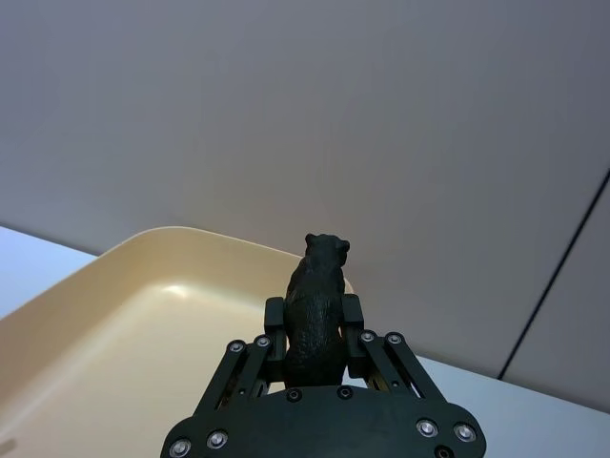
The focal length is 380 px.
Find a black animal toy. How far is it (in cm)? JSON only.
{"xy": [317, 290], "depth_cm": 16.1}
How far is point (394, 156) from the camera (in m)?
0.329
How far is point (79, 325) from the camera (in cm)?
35.1
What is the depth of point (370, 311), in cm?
41.4
